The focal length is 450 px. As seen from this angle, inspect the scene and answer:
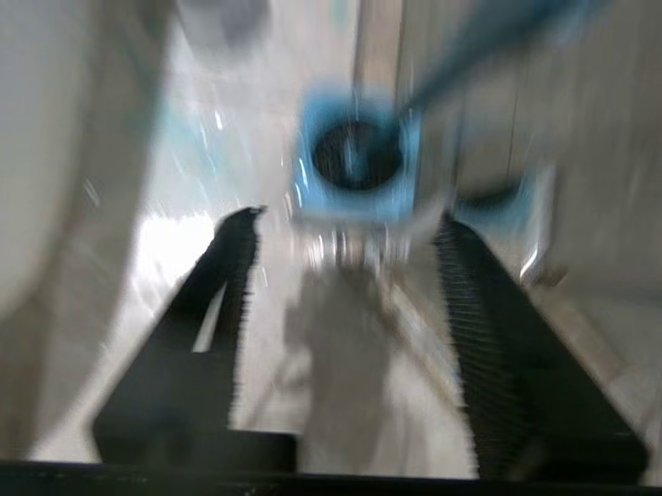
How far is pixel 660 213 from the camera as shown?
60.8cm

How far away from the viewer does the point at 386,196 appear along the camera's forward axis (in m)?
0.40

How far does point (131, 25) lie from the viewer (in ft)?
1.69

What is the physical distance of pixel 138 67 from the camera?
51.6 cm

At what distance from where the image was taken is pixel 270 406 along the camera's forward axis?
0.52 meters

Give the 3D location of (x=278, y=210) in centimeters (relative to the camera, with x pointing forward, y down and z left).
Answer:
(54.1, -4.6, 6.4)

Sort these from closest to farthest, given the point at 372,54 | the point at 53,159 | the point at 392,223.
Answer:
the point at 392,223 < the point at 53,159 < the point at 372,54

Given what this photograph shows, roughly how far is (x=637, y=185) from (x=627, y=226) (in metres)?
0.06

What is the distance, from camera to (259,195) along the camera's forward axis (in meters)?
0.54

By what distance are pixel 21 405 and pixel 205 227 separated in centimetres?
28.5

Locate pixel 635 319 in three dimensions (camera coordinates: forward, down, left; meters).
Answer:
(0.604, 0.094, -0.397)

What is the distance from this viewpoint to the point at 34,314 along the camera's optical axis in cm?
48.5

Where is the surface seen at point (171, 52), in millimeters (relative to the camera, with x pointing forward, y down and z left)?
(524, -235, 191)

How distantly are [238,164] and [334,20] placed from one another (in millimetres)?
230

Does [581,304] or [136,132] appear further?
[581,304]

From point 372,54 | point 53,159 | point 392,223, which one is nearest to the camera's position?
point 392,223

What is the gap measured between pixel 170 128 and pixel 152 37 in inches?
4.39

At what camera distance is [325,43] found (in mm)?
572

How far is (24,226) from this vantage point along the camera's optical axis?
1.442 ft

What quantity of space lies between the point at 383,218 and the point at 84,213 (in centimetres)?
34.5

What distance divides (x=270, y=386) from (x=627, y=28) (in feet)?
2.09

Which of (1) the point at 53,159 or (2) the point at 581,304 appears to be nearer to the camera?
(1) the point at 53,159

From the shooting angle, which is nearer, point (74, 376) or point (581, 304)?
point (74, 376)
